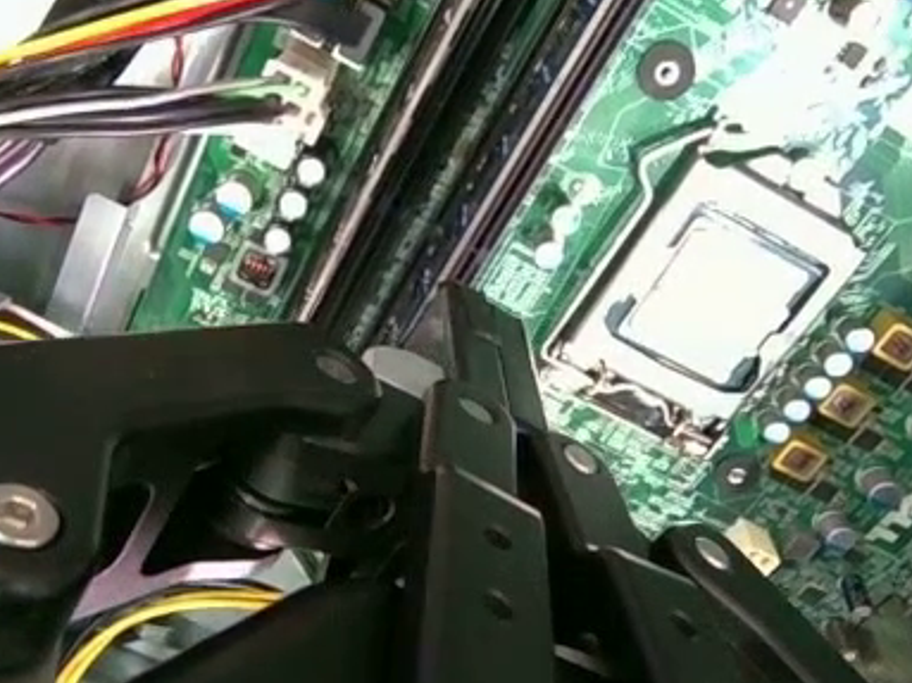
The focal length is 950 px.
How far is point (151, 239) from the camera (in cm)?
23.1
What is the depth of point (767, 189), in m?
0.203
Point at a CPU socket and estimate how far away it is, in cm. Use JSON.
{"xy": [727, 267], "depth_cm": 21.2}
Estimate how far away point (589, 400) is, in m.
0.235
